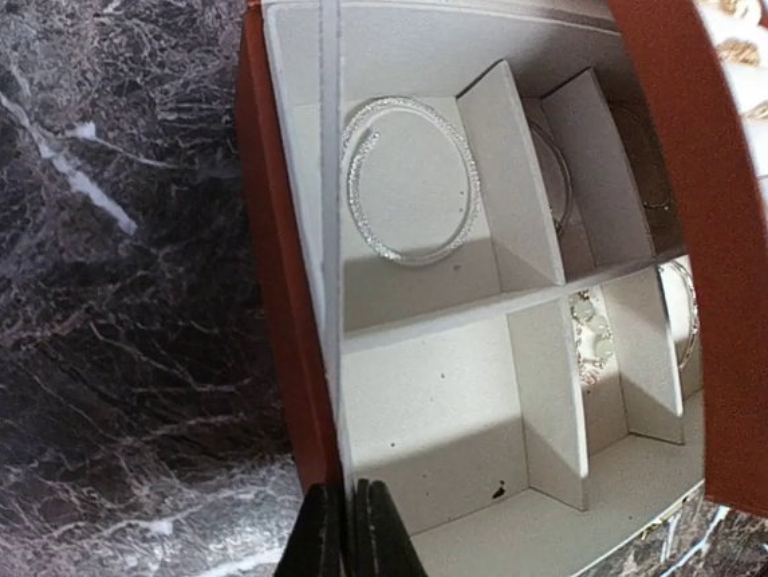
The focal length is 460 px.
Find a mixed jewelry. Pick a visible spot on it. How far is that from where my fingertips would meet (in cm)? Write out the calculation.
Where the fingertips would meet: at (349, 500), depth ≈ 9.2 cm
Mixed jewelry: at (357, 153), depth ≈ 15.7 cm
Ahead = object depth − fingertip depth = 15.7 − 9.2 = 6.5 cm
Right of the fingertips ≈ 0.4 cm
Down from the fingertips ≈ -9.0 cm
Total distance = √(ahead² + right² + down²) = √(6.5² + 0.4² + (-9.0)²) = 11.1 cm
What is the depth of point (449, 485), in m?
0.148
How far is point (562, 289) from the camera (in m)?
0.135
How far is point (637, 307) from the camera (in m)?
0.160
